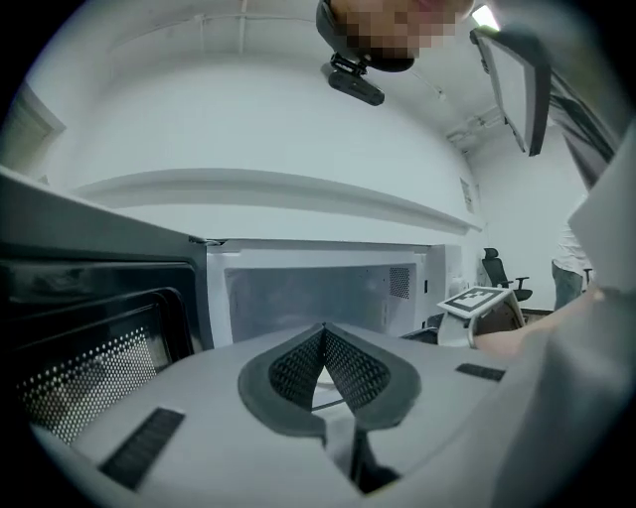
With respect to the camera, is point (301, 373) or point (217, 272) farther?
point (217, 272)

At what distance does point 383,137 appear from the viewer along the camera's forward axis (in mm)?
1069

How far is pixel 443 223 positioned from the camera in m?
1.498

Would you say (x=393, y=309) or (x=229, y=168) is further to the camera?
(x=229, y=168)

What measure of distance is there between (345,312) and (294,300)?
0.160 metres

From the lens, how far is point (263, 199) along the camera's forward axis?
2.854ft

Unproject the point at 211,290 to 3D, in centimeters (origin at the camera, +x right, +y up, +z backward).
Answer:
(-11.1, -3.8, -13.1)

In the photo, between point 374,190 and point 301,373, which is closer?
point 301,373

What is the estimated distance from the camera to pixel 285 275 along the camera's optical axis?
0.421 metres

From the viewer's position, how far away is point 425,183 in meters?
1.223

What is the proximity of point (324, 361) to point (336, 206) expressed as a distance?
1028 millimetres

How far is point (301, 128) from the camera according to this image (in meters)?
0.822

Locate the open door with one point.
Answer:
(89,337)

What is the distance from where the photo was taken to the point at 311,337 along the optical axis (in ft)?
0.290

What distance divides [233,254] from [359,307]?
34.0 centimetres

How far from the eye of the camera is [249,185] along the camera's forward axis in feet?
2.741

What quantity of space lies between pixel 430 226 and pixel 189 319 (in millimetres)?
1868

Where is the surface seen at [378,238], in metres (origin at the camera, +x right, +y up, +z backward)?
(0.456, 0.115, -1.135)
